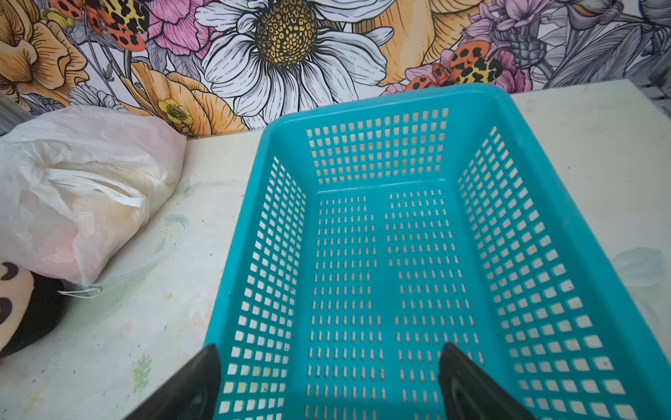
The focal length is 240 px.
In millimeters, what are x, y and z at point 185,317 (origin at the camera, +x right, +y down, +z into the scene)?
(-184, 117, 301)

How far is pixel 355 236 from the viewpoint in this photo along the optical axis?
12.02 inches

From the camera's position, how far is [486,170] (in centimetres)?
24.4

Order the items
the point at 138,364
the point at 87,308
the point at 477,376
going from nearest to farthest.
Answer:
the point at 477,376 < the point at 138,364 < the point at 87,308

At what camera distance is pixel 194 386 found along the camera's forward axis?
0.248 ft

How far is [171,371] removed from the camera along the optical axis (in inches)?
10.69

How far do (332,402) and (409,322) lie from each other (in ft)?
0.336

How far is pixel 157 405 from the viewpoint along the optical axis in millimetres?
65

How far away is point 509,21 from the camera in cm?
33.1

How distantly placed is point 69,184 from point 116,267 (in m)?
0.126

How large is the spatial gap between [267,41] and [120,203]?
321 mm

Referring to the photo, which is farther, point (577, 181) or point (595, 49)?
point (595, 49)

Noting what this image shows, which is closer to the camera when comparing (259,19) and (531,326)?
(531,326)

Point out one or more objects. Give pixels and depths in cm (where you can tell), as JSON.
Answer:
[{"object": "teal mesh basket", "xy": [399, 98]}, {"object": "bag", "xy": [83, 196], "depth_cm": 32.0}]

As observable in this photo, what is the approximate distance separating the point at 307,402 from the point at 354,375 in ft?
0.162

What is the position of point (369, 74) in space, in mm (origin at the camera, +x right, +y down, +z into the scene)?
(69, -231, 401)

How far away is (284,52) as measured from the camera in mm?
384

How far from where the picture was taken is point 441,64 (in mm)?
381
